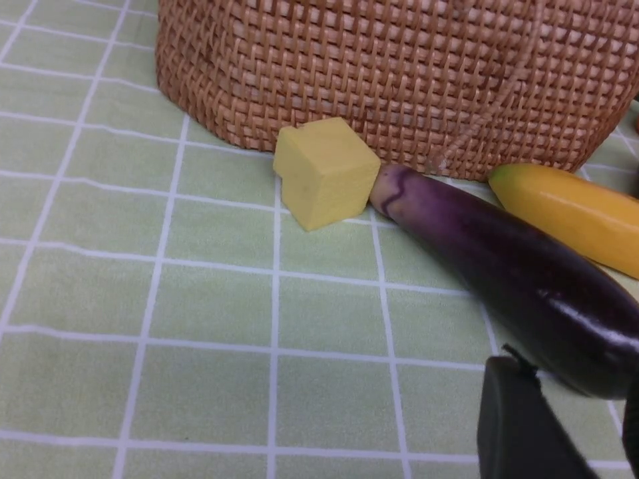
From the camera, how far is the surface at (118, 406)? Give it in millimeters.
203 mm.
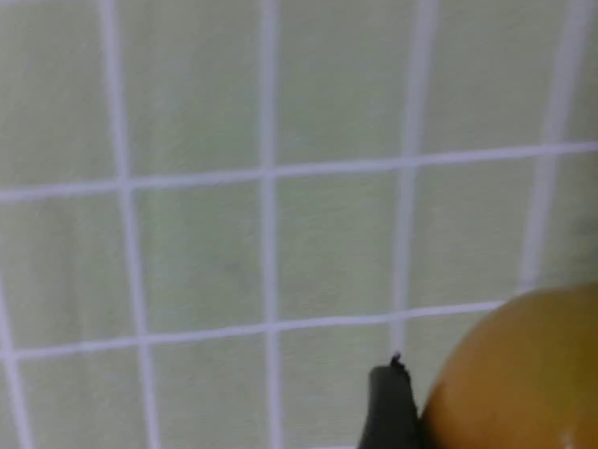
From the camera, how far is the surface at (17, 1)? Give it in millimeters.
169 mm.
